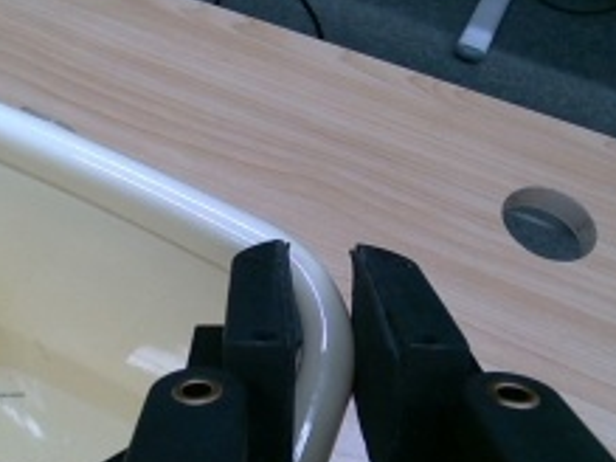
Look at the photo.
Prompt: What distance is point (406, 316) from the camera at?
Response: 81 mm

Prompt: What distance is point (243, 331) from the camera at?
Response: 74 mm

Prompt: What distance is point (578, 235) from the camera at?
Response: 334 mm

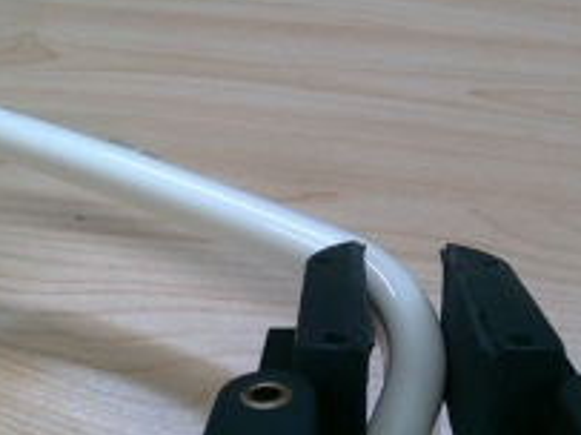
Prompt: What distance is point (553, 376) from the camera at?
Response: 70 mm

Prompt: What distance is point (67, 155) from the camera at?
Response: 130 mm

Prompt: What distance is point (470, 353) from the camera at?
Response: 79 mm

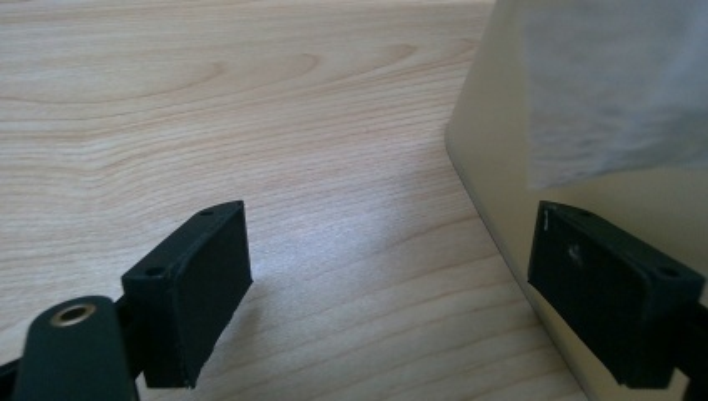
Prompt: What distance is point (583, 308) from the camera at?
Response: 74 mm

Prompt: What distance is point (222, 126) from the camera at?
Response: 142 mm

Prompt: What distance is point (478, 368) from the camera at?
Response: 108 mm

